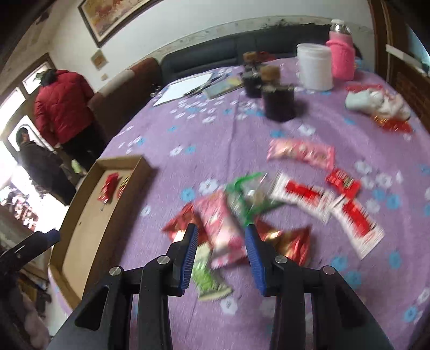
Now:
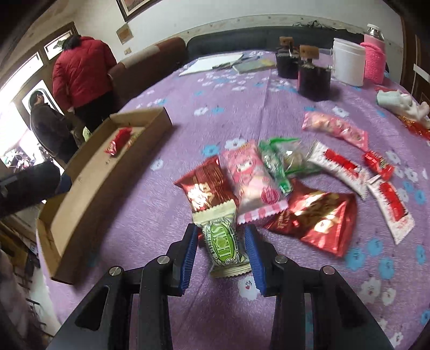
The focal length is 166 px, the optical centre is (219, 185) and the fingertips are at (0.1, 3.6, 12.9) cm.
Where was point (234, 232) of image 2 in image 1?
[210, 270]
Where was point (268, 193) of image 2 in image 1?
[233, 242]
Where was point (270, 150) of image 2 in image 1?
[236, 191]
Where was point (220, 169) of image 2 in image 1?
[195, 217]
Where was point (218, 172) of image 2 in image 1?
[194, 219]
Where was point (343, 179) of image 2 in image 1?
[303, 209]
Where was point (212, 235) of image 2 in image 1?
[194, 272]
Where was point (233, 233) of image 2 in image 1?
[210, 270]
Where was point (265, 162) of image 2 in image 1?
[231, 207]
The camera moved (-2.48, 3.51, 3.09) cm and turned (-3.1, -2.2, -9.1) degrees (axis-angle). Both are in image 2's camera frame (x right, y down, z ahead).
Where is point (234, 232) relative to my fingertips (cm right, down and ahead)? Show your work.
Same point in image 1: (210, 270)
Lens distortion: too large to triangulate
Depth by eye ≈ 11.5 cm
Right of the camera = (x − centre x) × depth ÷ focal length = (234 − 219) × 11.5 ÷ 166 = 1.0 cm
Down from the camera = (y − centre y) × depth ÷ focal length = (232 − 185) × 11.5 ÷ 166 = 3.3 cm
From the fingertips = (right, down, depth) − fingertips = (1.0, 3.3, 11.5) − (0.1, 3.6, 12.9) = (0.9, -0.3, -1.4) cm
If I closed now, would that point be between the fingertips? yes
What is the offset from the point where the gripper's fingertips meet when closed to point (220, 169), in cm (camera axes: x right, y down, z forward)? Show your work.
Same point in image 1: (195, 217)
Lens distortion: small
With the camera's turn undone = (195, 217) rotated by (3.1, 2.2, 9.1) degrees = (198, 204)
Disparity in y = 204 − 169 = 35 px
Pixels from centre = 204 − 185 = 19 px
Depth = (focal length × move down − pixels from centre × move ahead) ÷ disparity = (166 × 3.51 − 19 × 3.09) ÷ 35 = (582.66 − 58.71) ÷ 35 = 523.95 ÷ 35 = 15.0 cm
Right of the camera = (x − centre x) × depth ÷ focal length = (220 − 219) × 15.0 ÷ 166 = 0.1 cm
Down from the camera = (y − centre y) × depth ÷ focal length = (169 − 185) × 15.0 ÷ 166 = -1.4 cm
From the fingertips = (right, down, depth) − fingertips = (0.1, -1.4, 15.0) − (0.1, 3.6, 12.9) = (0.0, -5.0, 2.1) cm
If I closed now, would that point be between the fingertips? no
